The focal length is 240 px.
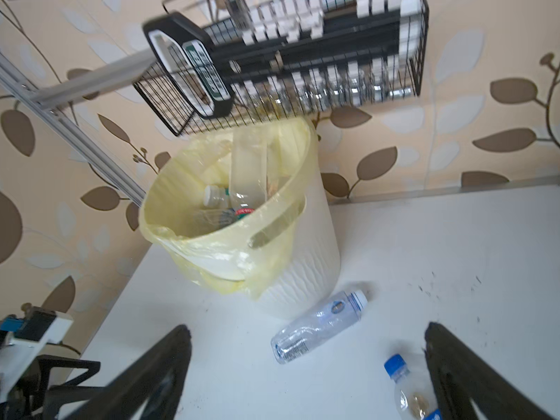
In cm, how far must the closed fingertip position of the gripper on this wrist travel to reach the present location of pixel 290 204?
19.1

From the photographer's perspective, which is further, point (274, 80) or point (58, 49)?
point (58, 49)

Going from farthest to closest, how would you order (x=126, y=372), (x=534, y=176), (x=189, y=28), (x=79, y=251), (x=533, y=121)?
1. (x=79, y=251)
2. (x=534, y=176)
3. (x=533, y=121)
4. (x=189, y=28)
5. (x=126, y=372)

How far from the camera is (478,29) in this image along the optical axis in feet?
1.054

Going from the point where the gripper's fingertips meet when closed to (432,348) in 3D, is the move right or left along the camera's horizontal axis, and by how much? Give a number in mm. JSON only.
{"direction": "right", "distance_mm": 46}

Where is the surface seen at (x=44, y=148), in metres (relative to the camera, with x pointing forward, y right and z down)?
(0.649, -0.576, -0.142)

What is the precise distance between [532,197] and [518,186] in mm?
37

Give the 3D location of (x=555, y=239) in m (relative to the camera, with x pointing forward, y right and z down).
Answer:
(0.369, 0.494, 0.050)

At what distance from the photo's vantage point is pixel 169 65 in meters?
0.323

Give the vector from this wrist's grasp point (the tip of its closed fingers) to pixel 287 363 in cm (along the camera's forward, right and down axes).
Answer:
(33.7, 0.6, 21.0)

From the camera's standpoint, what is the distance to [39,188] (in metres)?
0.638

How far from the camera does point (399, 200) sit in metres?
0.553

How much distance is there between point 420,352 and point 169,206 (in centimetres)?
46.3

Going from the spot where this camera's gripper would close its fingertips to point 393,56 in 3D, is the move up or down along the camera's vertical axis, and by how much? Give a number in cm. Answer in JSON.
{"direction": "up", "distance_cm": 20.1}

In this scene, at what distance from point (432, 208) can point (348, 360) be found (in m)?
0.353

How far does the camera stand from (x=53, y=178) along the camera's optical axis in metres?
0.662

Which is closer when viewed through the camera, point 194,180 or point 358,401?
point 358,401

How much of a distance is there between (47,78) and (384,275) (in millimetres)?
846

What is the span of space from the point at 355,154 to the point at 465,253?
0.291 meters

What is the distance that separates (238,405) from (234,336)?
11.2cm

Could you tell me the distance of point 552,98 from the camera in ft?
1.154

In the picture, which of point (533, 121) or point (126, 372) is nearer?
point (126, 372)

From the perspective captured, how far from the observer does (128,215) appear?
0.817m

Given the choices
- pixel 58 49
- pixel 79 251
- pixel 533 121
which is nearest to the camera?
pixel 533 121

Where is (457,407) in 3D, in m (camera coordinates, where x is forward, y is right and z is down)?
(0.074, 0.060, 0.062)

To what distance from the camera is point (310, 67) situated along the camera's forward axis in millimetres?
267

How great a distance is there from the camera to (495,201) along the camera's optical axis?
0.454 m
